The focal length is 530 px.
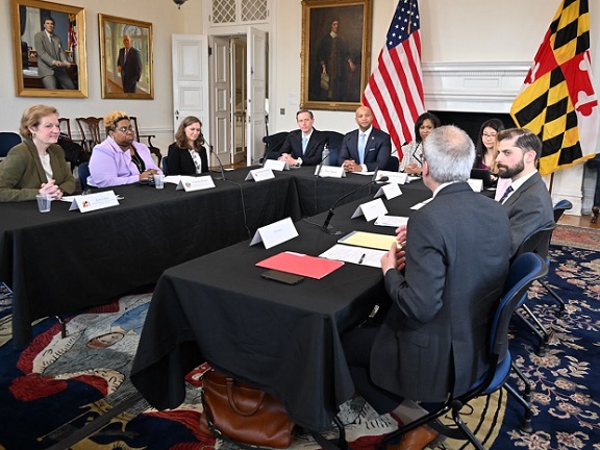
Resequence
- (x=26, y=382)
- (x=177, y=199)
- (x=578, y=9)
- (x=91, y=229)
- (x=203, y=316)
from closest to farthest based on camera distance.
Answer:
1. (x=203, y=316)
2. (x=26, y=382)
3. (x=91, y=229)
4. (x=177, y=199)
5. (x=578, y=9)

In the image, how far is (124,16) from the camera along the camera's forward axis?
26.4 ft

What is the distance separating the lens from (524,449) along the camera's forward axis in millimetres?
1973

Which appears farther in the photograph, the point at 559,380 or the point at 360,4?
the point at 360,4

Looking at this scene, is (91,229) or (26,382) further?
(91,229)

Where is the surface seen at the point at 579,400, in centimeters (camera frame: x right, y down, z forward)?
(124, 78, 234)

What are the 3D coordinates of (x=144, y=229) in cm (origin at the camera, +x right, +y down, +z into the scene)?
(-91, 3, 312)

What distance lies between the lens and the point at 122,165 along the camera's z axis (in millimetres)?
3864

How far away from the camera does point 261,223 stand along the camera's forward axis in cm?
420

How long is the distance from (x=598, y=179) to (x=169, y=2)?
6957mm

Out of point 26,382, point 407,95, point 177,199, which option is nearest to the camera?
point 26,382

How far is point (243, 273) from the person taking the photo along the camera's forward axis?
1.85 metres

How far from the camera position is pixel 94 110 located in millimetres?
7876

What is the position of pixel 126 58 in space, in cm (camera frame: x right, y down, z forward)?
(-267, -256, 820)

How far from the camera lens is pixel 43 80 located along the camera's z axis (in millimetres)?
7180

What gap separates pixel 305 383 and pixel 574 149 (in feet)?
18.5

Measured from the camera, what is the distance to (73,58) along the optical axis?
24.5 feet

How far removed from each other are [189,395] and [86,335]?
0.87 m

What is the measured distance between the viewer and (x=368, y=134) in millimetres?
4964

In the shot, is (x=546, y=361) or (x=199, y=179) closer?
(x=546, y=361)

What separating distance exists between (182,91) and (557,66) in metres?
5.67

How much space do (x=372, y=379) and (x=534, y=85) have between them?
5.43 m

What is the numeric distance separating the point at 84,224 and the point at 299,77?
6.26 meters
